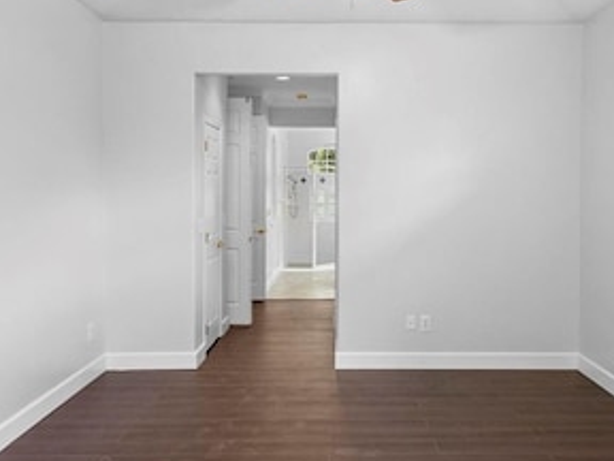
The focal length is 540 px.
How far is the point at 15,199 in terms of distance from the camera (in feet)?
10.4

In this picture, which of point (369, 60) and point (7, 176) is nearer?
point (7, 176)

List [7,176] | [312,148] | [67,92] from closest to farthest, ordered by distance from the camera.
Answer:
[7,176] → [67,92] → [312,148]

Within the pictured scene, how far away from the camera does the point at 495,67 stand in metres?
3.94

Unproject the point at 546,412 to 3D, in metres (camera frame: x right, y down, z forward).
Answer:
(1.51, 1.12, 3.33)

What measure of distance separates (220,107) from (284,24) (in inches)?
52.0

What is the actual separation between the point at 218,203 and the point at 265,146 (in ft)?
6.09

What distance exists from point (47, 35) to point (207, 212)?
5.93 ft

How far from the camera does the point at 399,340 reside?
4.22 metres

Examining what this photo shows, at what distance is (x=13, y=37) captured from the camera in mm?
3079

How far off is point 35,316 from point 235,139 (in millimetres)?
2787

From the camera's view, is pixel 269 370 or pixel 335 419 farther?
pixel 269 370

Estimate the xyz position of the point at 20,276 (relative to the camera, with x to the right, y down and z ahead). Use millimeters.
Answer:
(-1572, 237, 3234)

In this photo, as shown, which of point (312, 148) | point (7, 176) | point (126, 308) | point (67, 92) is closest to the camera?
point (7, 176)

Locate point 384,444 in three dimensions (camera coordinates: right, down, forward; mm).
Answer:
(440, 1142, 2997)

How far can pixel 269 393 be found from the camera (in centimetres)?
380

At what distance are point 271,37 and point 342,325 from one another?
2252 mm

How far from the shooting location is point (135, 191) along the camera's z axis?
13.9 ft

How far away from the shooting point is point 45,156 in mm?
3442

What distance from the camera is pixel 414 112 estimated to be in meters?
4.04

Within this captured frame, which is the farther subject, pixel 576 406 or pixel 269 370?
pixel 269 370

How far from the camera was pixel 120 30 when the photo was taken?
412 cm

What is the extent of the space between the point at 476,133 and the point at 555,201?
80 centimetres
